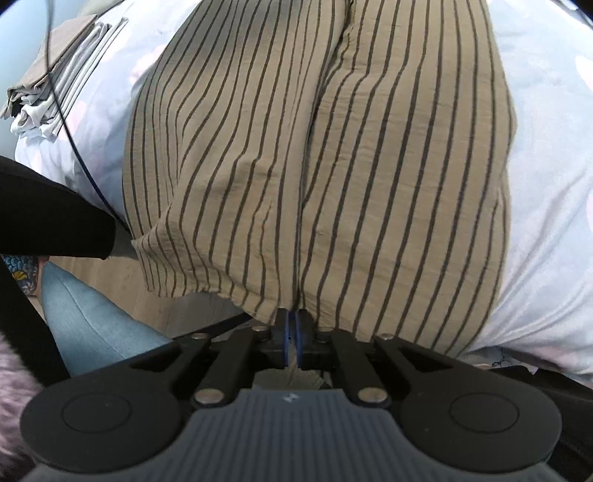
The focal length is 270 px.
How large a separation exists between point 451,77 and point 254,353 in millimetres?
186

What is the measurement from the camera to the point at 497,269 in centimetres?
13.0

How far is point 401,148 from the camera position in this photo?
0.14m

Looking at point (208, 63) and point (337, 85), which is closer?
point (337, 85)

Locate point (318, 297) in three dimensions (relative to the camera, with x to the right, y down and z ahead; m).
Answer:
(0.014, 0.023, 0.156)

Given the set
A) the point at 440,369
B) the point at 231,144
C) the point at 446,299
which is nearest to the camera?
the point at 440,369

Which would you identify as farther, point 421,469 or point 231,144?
point 231,144

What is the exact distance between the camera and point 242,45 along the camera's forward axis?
187 millimetres

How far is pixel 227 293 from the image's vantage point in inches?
7.51

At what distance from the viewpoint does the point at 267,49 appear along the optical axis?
0.594ft

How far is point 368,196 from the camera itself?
149mm

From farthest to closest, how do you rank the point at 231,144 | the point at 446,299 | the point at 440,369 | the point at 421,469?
1. the point at 231,144
2. the point at 446,299
3. the point at 440,369
4. the point at 421,469

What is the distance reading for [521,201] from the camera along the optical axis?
0.13 metres

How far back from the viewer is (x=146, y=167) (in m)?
0.20

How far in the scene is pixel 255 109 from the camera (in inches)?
6.95

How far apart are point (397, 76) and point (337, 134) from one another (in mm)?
56

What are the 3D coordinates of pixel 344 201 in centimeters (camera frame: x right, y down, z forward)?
(2.9, -3.1, 15.4)

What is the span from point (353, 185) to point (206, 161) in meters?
0.10

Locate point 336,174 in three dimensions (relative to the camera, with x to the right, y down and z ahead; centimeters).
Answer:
(2.5, -4.7, 15.6)

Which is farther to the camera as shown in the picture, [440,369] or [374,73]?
[374,73]

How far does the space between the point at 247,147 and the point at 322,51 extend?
0.09m

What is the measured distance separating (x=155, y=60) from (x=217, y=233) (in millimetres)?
236

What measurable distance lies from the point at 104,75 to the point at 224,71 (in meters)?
0.25
